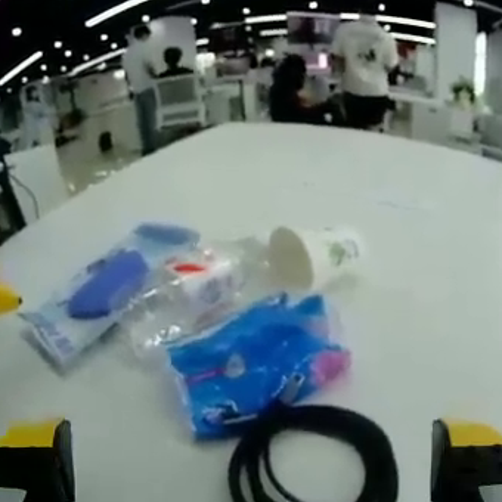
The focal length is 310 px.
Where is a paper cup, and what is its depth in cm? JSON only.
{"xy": [306, 257], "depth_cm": 26.3}
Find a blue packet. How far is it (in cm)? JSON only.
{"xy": [276, 349], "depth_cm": 23.1}
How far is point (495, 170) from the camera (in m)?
0.648
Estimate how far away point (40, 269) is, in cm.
39.2
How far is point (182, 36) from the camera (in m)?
3.299
